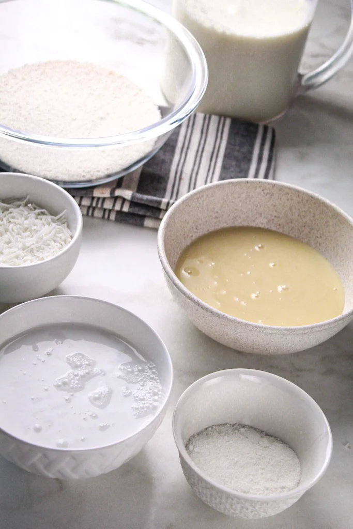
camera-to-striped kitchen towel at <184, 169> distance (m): 0.86
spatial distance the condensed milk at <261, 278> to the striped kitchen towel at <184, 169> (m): 0.18
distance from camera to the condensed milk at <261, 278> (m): 0.71
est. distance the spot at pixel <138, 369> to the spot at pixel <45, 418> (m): 0.07
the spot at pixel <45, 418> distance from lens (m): 0.59
